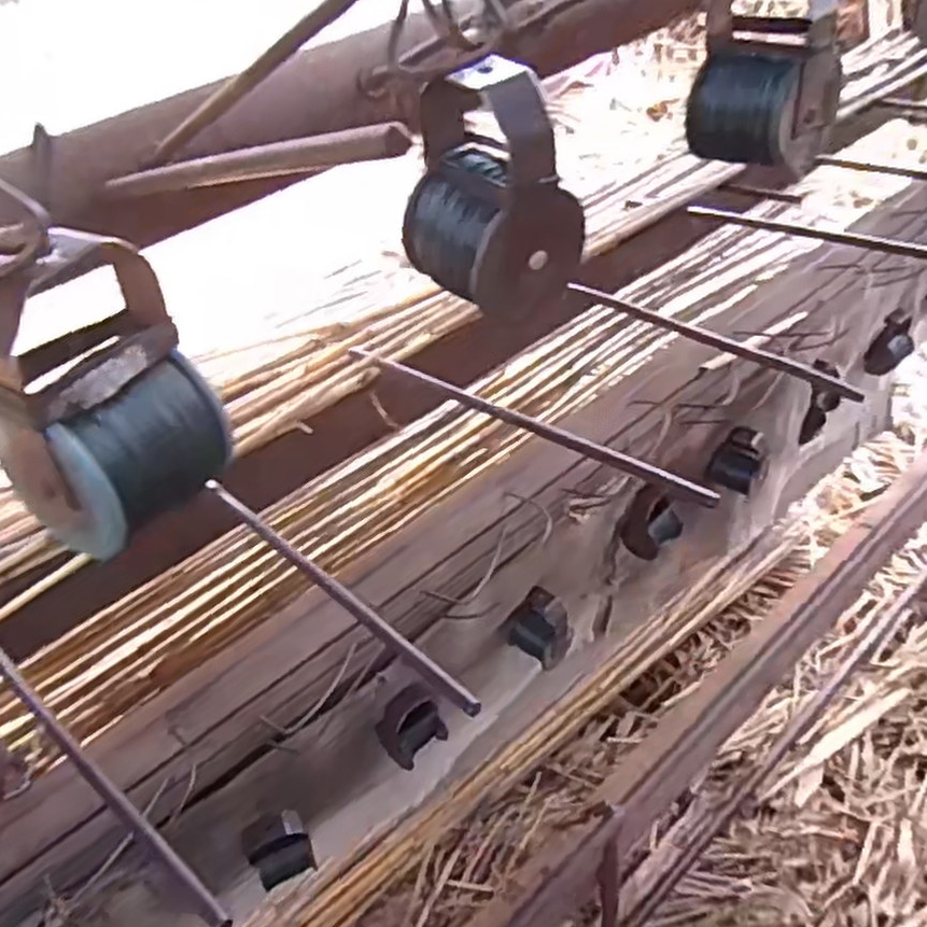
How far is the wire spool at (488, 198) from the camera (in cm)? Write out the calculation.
Endpoints: (496, 55), (496, 319)
Real size ≈ 8.8 cm
Size in pixels = 319 - 55 = 264 px
Focal length ≈ 820 px
Depth = focal length × real size / size in pixels = 820 × 8.8 / 264 = 27.3 cm
